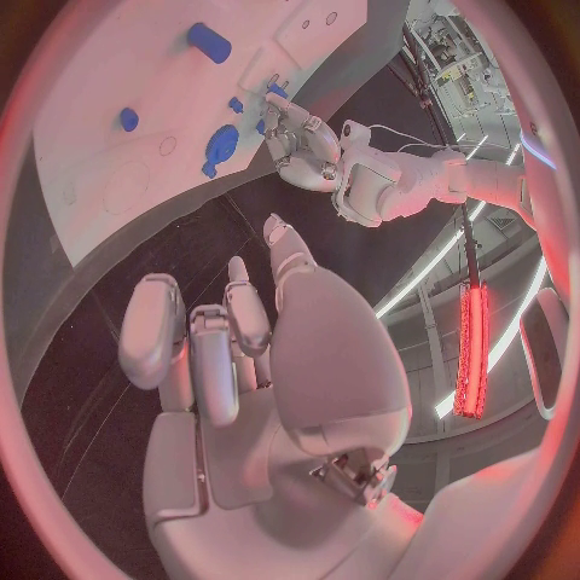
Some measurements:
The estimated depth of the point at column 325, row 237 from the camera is 103 centimetres.
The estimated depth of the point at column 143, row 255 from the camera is 56 centimetres.
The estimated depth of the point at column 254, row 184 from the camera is 88 centimetres.
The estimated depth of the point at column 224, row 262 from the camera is 91 centimetres.
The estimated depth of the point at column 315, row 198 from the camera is 91 centimetres.
